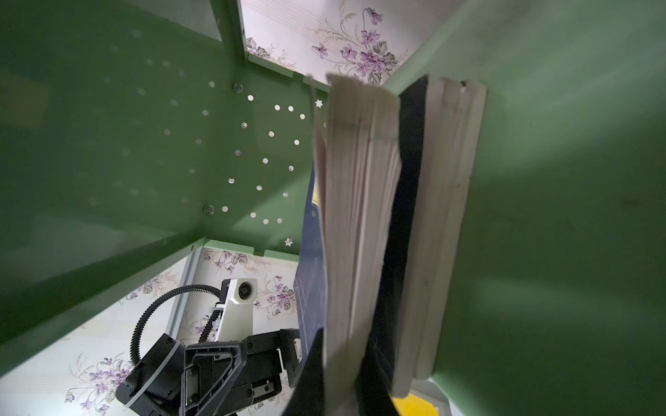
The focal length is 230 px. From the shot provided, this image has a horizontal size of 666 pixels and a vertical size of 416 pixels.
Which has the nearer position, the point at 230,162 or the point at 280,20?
the point at 230,162

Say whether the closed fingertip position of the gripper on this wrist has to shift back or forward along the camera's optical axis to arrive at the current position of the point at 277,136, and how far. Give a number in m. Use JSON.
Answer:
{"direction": "forward", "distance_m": 0.179}

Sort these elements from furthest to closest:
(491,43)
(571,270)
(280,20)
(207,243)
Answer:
(280,20) → (207,243) → (491,43) → (571,270)

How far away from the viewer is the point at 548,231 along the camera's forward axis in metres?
0.064

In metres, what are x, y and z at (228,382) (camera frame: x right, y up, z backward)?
(-0.103, -0.155, -0.219)

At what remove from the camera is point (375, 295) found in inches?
2.83

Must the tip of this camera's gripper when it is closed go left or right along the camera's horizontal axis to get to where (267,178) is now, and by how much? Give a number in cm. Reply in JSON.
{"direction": "left", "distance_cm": 7.9}

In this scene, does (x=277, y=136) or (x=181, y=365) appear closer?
(x=277, y=136)

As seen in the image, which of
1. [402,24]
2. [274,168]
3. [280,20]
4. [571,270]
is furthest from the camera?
[280,20]

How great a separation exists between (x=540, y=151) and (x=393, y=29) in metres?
0.319

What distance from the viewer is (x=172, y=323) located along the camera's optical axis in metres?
0.628

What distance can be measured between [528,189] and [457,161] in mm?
27

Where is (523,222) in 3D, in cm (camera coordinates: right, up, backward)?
(5.7, -0.5, -7.1)

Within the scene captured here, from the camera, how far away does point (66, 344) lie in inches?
22.62

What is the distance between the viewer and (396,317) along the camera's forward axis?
0.335 feet

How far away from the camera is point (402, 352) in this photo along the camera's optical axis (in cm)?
10.1

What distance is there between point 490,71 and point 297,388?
0.400ft

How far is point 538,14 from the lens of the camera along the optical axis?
76mm

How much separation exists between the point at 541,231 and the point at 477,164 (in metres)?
0.035

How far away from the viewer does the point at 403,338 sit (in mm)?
101

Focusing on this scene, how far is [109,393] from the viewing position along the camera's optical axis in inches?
22.83

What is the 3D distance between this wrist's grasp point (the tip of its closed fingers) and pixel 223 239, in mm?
202

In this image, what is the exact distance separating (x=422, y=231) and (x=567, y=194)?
0.044m

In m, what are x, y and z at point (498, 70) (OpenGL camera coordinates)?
(0.061, 0.048, -0.088)

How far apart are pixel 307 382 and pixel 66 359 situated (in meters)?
0.878

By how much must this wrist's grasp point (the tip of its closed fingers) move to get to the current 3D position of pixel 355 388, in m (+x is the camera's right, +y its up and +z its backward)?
(0.007, 0.000, 0.025)

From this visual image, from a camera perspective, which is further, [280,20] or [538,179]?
[280,20]
